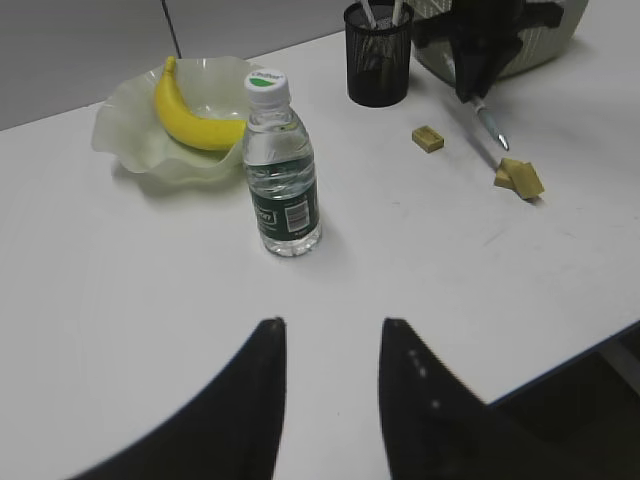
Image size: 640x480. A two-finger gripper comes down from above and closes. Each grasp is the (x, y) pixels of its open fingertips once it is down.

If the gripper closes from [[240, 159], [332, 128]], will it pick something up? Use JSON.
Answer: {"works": false, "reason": "misses"}

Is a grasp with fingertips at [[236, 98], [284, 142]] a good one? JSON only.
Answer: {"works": true}

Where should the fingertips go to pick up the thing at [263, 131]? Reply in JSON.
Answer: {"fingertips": [[228, 116], [308, 126]]}

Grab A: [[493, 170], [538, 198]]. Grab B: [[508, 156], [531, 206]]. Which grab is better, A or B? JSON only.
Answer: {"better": "B", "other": "slips"}

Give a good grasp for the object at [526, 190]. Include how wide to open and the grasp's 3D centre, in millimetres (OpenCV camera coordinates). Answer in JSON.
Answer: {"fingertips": [[489, 157], [548, 208]], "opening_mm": 87, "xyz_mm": [196, -40, 491]}

